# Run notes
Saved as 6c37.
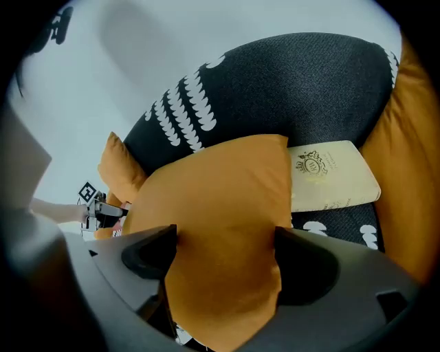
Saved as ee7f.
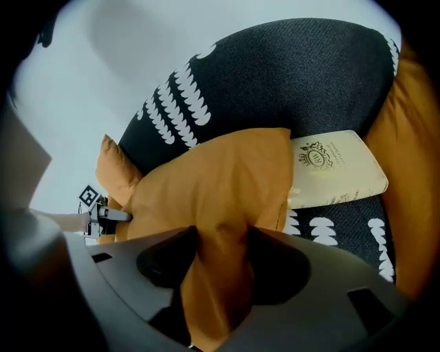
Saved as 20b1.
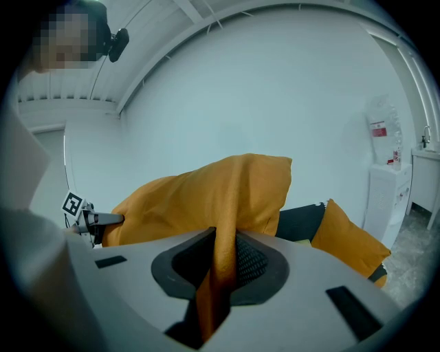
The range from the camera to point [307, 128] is 582 mm.
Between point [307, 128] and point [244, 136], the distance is 477 mm.
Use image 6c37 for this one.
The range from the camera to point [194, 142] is 292 mm.
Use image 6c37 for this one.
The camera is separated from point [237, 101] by 191 mm.
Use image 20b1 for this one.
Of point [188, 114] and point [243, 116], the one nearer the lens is point [243, 116].
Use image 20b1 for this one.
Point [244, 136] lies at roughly 773 mm from the camera.
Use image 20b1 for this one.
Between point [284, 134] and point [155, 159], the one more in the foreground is point [284, 134].
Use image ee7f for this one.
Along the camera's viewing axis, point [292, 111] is 164 mm out.
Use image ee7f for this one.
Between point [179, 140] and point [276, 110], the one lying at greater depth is point [179, 140].
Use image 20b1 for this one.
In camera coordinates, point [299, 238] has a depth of 631 mm.
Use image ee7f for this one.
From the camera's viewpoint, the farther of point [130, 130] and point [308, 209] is point [130, 130].
